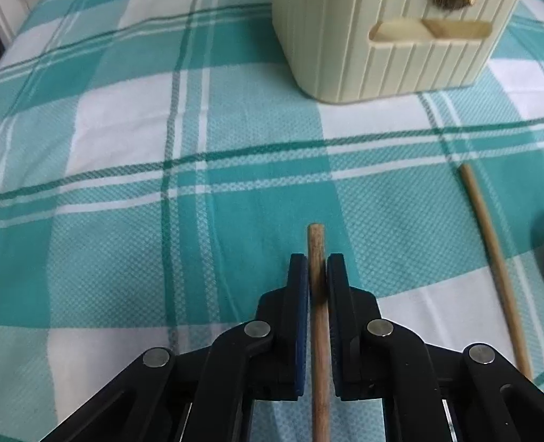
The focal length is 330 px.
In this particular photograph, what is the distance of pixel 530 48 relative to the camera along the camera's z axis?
23.3 centimetres

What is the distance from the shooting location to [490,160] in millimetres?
180

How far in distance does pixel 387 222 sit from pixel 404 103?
0.091 metres

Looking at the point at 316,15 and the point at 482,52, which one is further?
the point at 482,52

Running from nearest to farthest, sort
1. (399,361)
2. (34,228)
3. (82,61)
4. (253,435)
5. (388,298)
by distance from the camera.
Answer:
(399,361) < (253,435) < (388,298) < (34,228) < (82,61)

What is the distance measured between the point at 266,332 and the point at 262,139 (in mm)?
139

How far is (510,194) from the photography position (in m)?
0.169

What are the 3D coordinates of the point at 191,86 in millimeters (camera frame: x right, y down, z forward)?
(-59, -92, 211)

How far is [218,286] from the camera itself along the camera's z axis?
0.158m

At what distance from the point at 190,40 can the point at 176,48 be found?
0.043 ft

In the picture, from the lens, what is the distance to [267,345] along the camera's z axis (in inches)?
2.97

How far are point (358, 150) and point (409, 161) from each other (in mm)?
32

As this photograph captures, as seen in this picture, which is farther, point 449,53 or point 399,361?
point 449,53

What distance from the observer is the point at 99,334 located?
0.148 metres

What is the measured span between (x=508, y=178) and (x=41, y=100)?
36.7cm

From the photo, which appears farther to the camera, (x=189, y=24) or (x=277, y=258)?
(x=189, y=24)

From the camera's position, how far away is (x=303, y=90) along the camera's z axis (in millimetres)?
204

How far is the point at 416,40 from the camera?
0.159 m

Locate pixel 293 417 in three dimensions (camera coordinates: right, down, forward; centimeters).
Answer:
(0.7, 9.1, 13.2)

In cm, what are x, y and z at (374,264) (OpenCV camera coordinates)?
(5.1, 2.2, 15.9)

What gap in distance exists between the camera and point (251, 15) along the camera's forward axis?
247 mm

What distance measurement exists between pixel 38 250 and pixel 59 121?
103 mm

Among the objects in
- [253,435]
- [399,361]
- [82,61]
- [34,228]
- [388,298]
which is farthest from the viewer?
[82,61]
